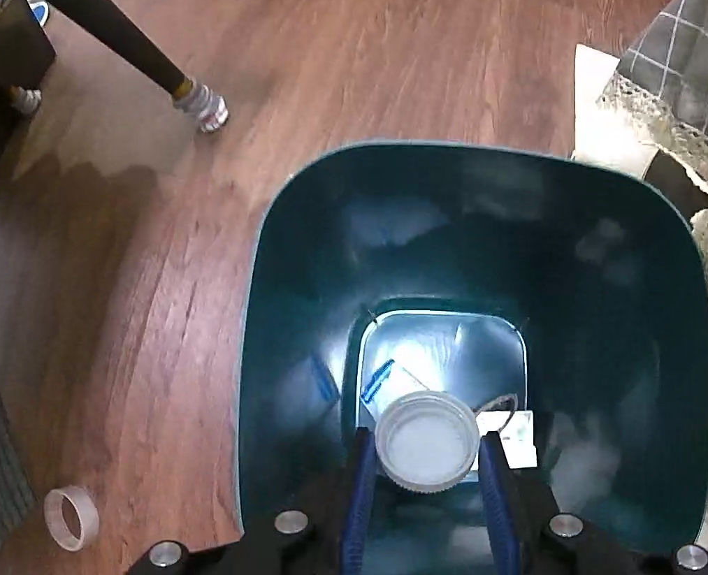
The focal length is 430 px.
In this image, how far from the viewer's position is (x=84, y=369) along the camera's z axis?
494 mm

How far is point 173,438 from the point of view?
457 mm

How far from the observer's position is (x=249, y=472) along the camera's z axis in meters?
0.173

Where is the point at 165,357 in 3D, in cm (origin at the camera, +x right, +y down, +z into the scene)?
(-23.2, 7.8, 48.3)

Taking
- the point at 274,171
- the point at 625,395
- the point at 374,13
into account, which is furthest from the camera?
the point at 374,13

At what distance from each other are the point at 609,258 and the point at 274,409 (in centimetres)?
22.2

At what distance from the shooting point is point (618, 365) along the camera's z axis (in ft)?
0.818

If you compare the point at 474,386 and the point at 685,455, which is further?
the point at 474,386

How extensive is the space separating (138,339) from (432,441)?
48.0cm

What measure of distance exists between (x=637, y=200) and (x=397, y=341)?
0.969 feet

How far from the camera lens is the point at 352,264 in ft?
1.040

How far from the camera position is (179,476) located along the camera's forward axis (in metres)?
0.446

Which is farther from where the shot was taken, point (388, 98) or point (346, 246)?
point (388, 98)

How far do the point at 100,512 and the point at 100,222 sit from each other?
0.398 m

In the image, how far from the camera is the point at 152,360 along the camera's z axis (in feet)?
1.589

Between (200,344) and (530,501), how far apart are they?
18.12 inches

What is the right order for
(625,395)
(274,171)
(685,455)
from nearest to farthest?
(685,455) → (625,395) → (274,171)

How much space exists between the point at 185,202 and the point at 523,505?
0.551 meters

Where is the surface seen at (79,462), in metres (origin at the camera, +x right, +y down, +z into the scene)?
(-0.388, 0.219, 0.463)

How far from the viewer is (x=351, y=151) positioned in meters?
0.198

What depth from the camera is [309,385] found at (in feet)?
0.930

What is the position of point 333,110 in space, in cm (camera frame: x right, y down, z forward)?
(-3.5, -23.8, 54.6)
